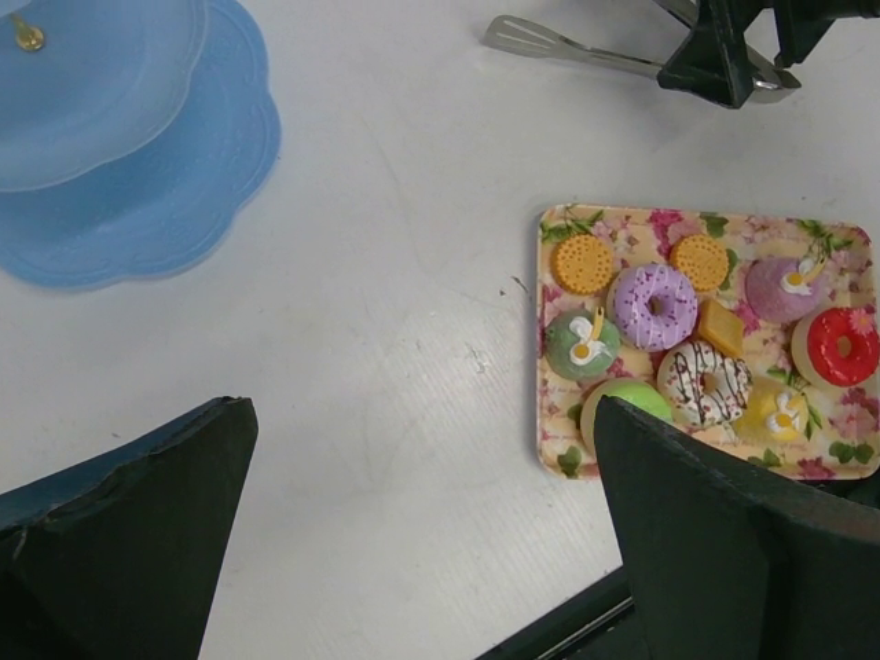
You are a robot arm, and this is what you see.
Camera distance of the purple donut seen at <651, 294>?
A: 229 millimeters
B: 453 millimeters
B: 453 millimeters
what depth is the flowered tray at
A: 496 millimeters
B: 1789 millimeters
C: 942 millimeters
A: 496 millimeters
I'm curious how wide the purple donut seen at <651, 294> is.
A: 252 millimeters
B: 102 millimeters
C: 160 millimeters
D: 65 millimeters
D: 65 millimeters
